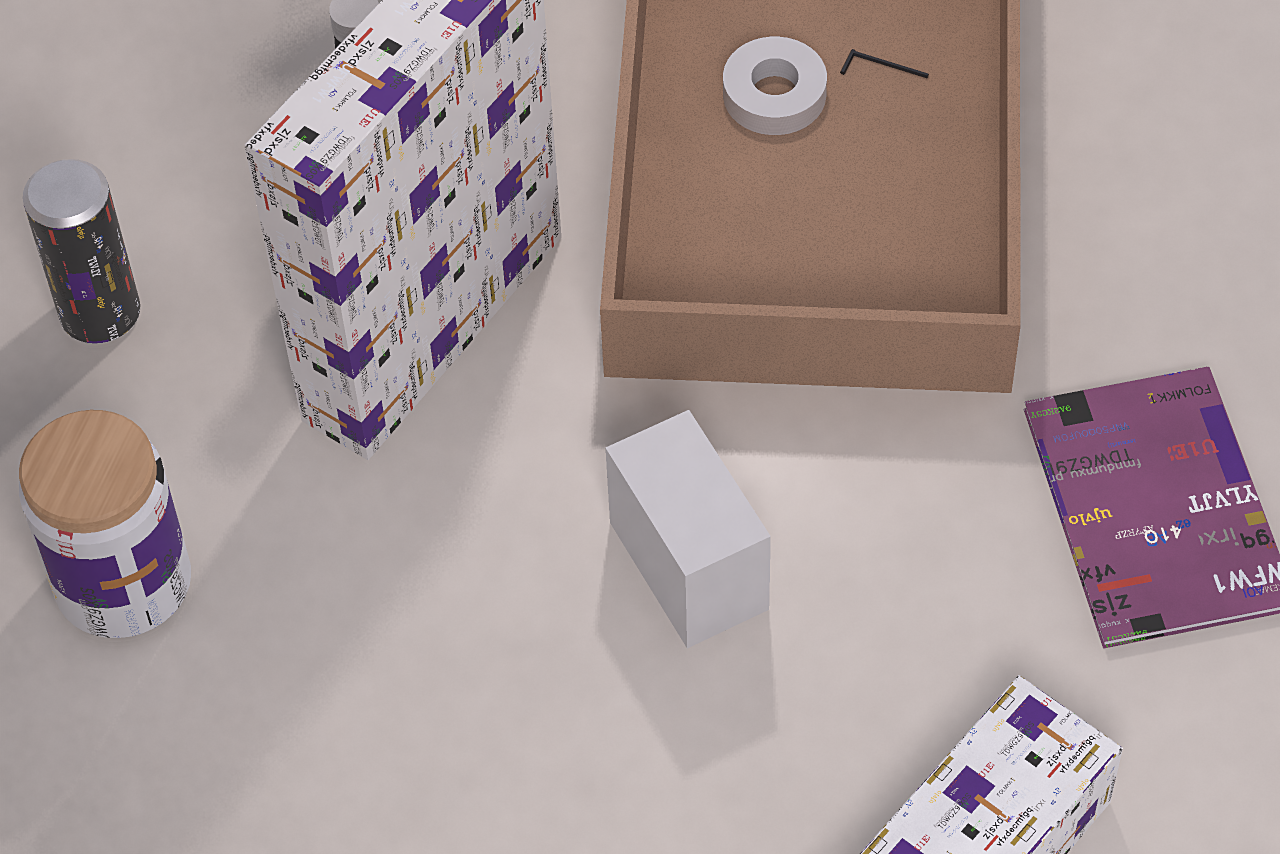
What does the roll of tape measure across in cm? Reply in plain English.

Side to side, the width of the roll of tape is about 7 centimeters.

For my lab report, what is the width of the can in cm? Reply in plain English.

The estimated width of the can is 5 centimeters.

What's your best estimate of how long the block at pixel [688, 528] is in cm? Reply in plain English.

Taking its longest dimension, the block at pixel [688, 528] measures about 13 centimeters.

